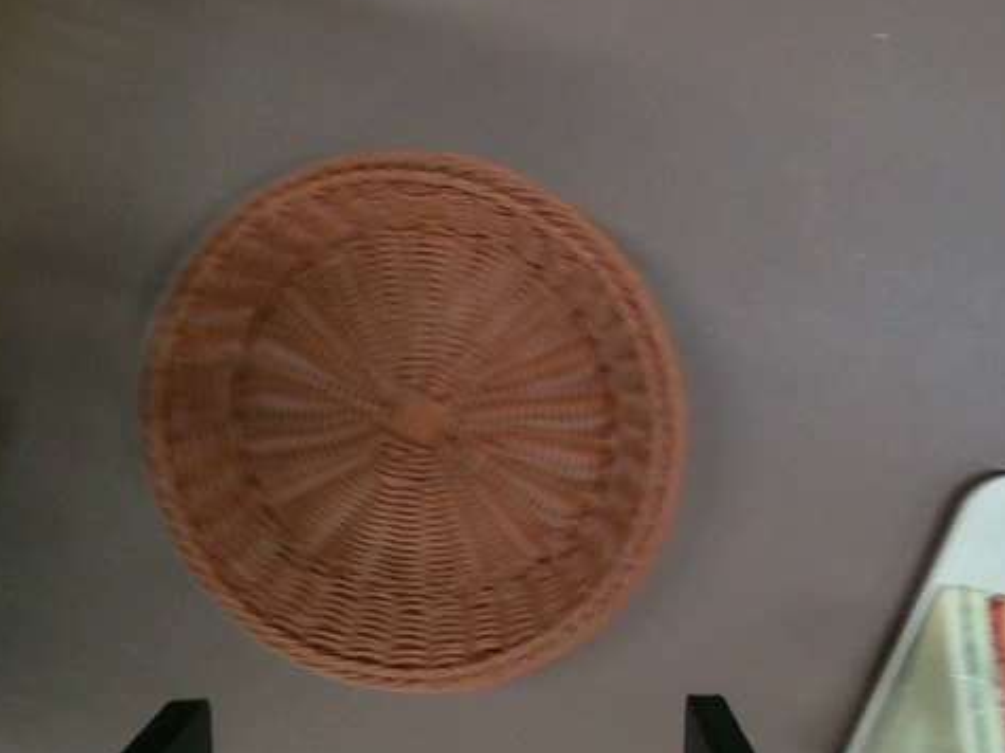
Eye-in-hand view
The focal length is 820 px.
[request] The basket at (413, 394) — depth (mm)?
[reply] That's 474 millimeters.
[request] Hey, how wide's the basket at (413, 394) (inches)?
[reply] That'd be about 11.4 inches.
